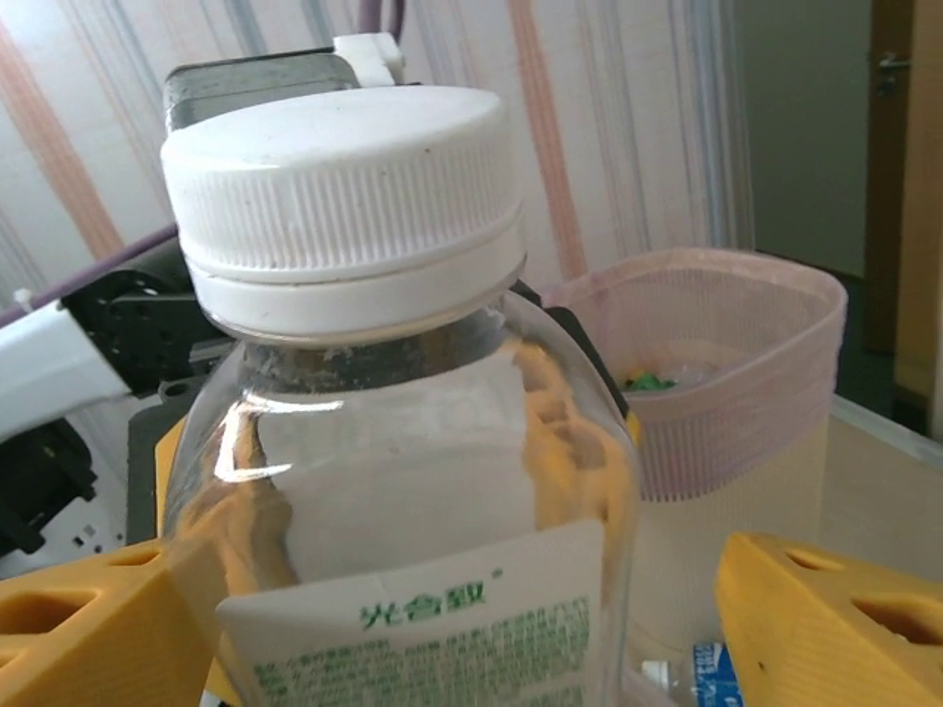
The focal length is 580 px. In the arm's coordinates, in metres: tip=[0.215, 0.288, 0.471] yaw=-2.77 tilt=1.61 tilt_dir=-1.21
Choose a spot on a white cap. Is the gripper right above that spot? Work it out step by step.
White cap: pixel (351, 217)
Where the gripper would land: (472, 559)
Error right in the picture ≈ 0.001 m
Error up in the picture ≈ -0.005 m (as if seen from straight overhead; perspective puts the point's pixel above the landing spot)
Picture right, in the arm's axes = (cos(yaw), sin(yaw)) = (cos(-2.77), sin(-2.77)) = (-0.932, -0.363)
Picture up, in the arm's axes = (-sin(yaw), cos(yaw)) = (0.363, -0.932)
Move = error right × picture right + error up × picture up = 0.001 × (-0.932, -0.363) + (-0.005) × (0.363, -0.932) = (-0.003, 0.004) m
New position = tip + move = (0.215, 0.288) + (-0.003, 0.004) = (0.212, 0.292) m
Length of the move = √((-0.003)² + 0.004²) = 0.005 m
Lined up (within 0.02 m)? 0.005 < 0.02, so yes
